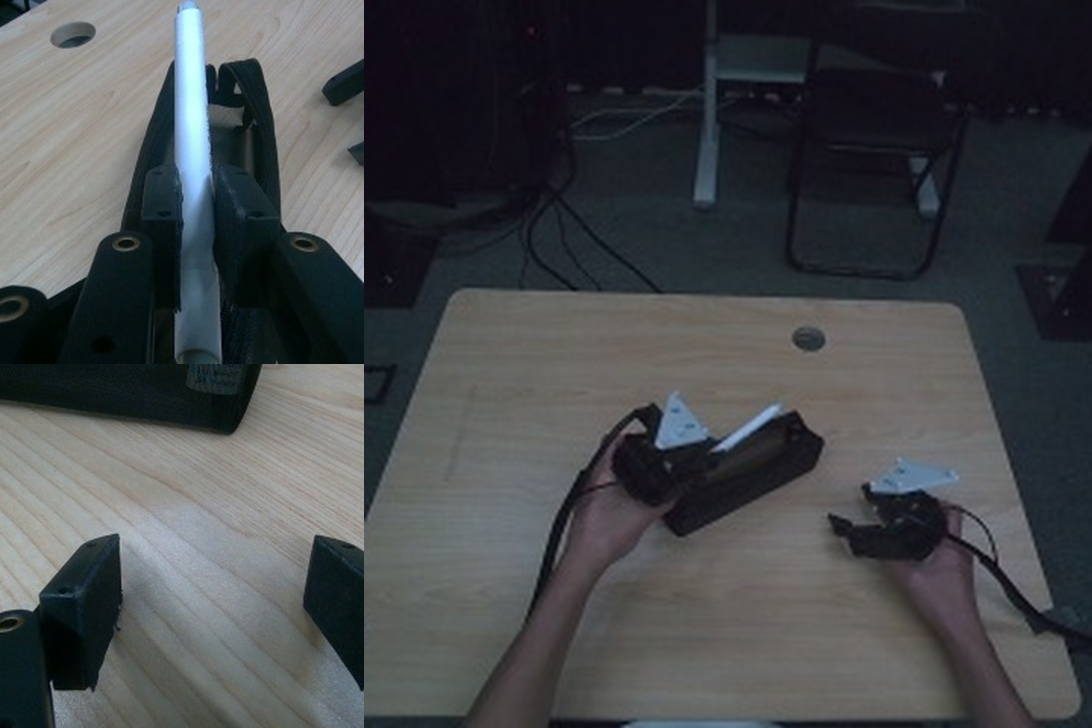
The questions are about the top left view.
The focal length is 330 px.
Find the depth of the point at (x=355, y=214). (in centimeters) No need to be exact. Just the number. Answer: 22
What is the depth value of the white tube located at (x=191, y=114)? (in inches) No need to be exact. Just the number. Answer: 5
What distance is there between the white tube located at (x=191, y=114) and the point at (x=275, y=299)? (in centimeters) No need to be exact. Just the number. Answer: 7
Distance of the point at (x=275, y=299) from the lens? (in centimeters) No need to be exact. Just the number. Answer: 8
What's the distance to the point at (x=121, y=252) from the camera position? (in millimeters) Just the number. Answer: 70
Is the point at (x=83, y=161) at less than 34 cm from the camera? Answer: Yes
